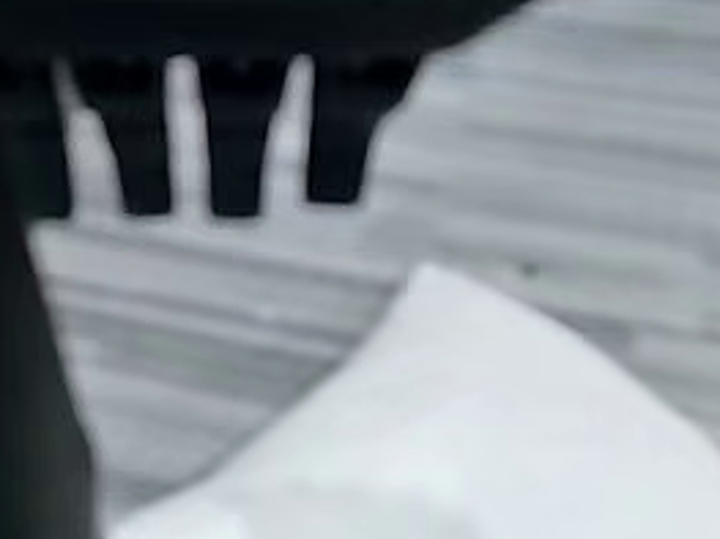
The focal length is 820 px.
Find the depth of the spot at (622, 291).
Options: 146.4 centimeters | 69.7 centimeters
69.7 centimeters
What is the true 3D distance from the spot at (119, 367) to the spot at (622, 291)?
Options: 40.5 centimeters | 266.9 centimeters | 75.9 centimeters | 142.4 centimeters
40.5 centimeters
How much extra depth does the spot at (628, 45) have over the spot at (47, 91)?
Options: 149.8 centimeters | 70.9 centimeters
70.9 centimeters
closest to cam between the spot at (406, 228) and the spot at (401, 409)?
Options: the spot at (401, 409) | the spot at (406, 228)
the spot at (401, 409)
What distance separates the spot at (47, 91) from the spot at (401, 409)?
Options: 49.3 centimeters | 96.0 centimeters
49.3 centimeters
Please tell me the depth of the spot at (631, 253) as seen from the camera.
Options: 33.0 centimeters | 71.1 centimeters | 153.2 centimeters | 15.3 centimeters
71.1 centimeters
